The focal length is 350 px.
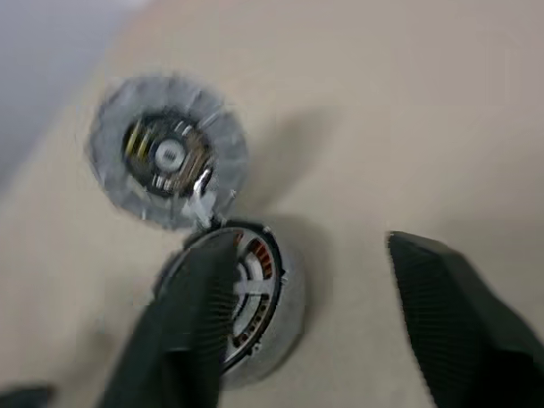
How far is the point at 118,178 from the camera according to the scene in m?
0.209

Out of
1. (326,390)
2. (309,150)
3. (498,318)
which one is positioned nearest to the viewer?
(498,318)

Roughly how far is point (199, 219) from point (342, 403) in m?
0.125

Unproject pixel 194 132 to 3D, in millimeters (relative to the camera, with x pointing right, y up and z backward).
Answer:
(-44, 40, -199)

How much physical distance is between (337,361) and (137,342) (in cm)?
12.3

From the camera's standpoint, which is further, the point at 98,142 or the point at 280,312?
the point at 98,142

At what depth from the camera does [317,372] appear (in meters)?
0.164

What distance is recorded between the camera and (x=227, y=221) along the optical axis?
214mm

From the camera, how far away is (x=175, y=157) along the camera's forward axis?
0.207 meters

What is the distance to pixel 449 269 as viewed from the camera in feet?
0.241

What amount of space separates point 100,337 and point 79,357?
0.022 metres

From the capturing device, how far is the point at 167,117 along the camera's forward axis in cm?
19.6

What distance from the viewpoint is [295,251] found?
0.670ft

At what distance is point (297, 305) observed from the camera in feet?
0.576

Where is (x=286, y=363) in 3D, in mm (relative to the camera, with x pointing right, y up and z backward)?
(7, -80, -175)

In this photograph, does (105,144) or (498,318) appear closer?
(498,318)

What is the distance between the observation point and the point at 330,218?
0.206 m

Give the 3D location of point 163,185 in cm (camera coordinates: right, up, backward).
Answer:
(-6.6, 1.1, -21.3)

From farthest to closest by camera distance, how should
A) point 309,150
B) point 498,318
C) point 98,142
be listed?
point 309,150 → point 98,142 → point 498,318

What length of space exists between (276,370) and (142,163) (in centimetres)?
13.7

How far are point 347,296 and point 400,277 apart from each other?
0.086 metres

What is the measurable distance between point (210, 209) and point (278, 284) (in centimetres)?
6.7

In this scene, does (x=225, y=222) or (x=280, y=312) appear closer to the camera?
(x=280, y=312)
